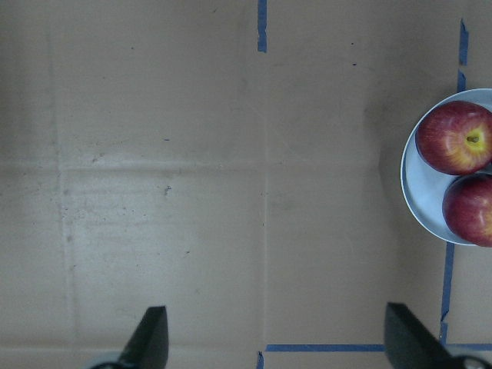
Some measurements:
Measured along the approach axis, the fingertips are short of the plate at pixel x=411, y=192 by 27.2cm.
In the plane normal to the approach direction, the tool must move to align with the plate at pixel x=411, y=192 by 18.2cm right and 2.2cm up.
